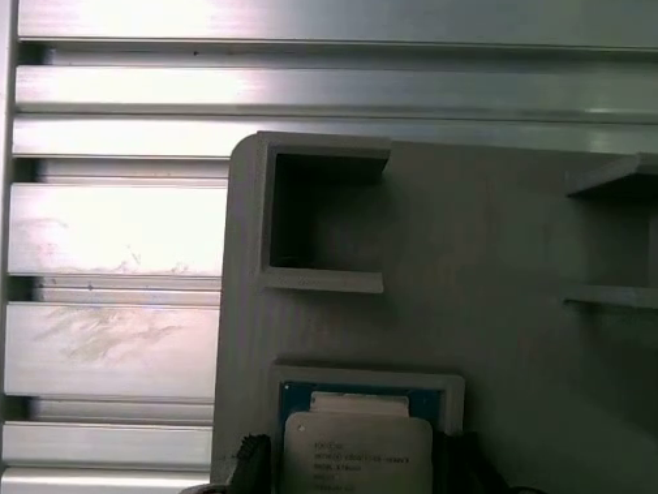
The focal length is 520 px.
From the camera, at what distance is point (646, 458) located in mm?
162

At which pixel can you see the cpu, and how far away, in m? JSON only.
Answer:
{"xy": [356, 480], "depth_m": 0.146}

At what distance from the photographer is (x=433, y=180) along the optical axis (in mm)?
165

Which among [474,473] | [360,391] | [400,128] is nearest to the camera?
[474,473]

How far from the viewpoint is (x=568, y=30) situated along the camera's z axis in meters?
0.172

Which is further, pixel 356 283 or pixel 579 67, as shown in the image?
pixel 579 67

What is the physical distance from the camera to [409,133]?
17.2 centimetres

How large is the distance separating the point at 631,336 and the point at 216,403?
13.3 cm

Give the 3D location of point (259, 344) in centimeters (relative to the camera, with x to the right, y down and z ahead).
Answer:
(-2.2, 3.1, 16.3)

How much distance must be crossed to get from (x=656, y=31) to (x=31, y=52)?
212mm

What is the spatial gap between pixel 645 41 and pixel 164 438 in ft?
0.682

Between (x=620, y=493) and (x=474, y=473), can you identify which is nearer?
(x=474, y=473)

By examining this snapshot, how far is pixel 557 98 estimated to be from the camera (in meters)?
0.172

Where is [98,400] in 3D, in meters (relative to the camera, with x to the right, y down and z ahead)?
(-0.077, 0.051, 0.170)

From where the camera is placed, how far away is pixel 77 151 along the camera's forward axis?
17.3 cm

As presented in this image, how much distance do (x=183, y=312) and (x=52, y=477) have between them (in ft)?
0.230

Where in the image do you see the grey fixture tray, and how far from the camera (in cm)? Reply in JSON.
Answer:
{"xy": [499, 258], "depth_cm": 16.4}

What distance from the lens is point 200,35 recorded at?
17.3cm

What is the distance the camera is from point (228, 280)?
16.5 cm
